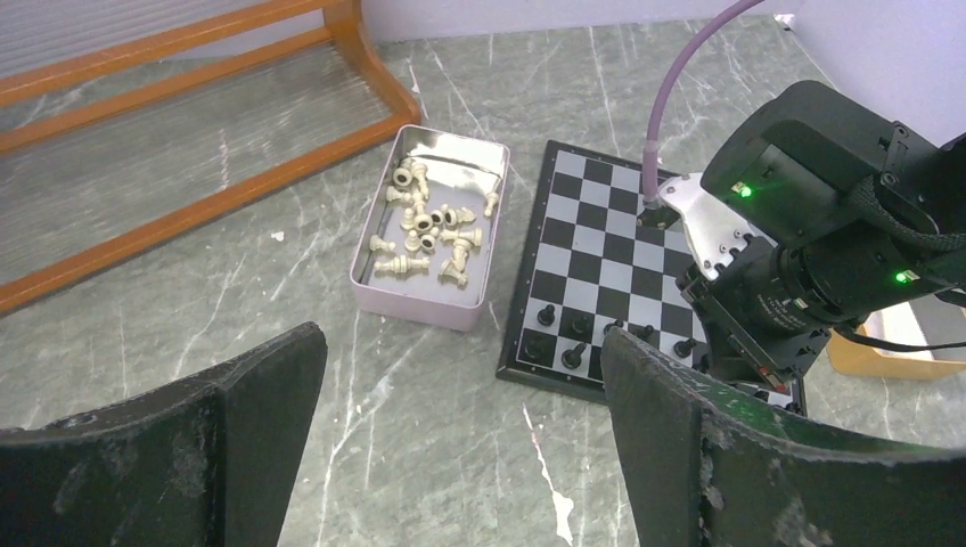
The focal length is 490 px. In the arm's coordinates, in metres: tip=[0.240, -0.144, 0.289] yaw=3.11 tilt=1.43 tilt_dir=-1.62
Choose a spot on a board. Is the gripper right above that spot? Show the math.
Board: pixel (604, 245)
Going straight down, the gripper lands at: (423, 478)
Gap right in the picture ≈ 0.165 m
Gap up in the picture ≈ 0.223 m
Picture right, in the arm's axes = (cos(yaw), sin(yaw)) = (cos(3.11), sin(3.11)) = (-1.000, 0.032)
Picture up, in the arm's axes = (-sin(yaw), cos(yaw)) = (-0.032, -1.000)
Move = gap right × picture right + gap up × picture up = 0.165 × (-1.000, 0.032) + 0.223 × (-0.032, -1.000) = (-0.172, -0.218) m
New position = tip + move = (0.240, -0.144) + (-0.172, -0.218) = (0.068, -0.362) m
Length of the move = √((-0.172)² + (-0.218)²) = 0.278 m
Lined up (within 0.02 m)? 0.278 ≥ 0.02, so no
